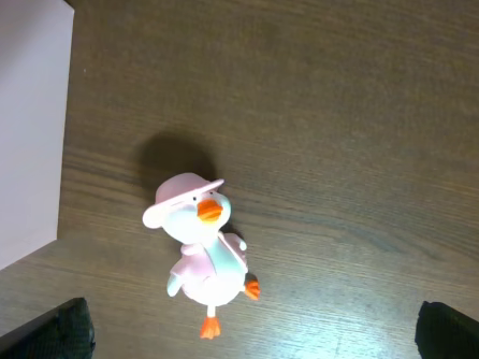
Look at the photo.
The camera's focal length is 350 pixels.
how far is the plush duck at <189, 211> off the gripper centerline, left or right?
(a) left 5.0 centimetres
(b) right 5.0 centimetres
a
how far forward must the claw go to be level with the plush duck at <189, 211>
(a) 23.4 centimetres
(b) 14.7 centimetres
b
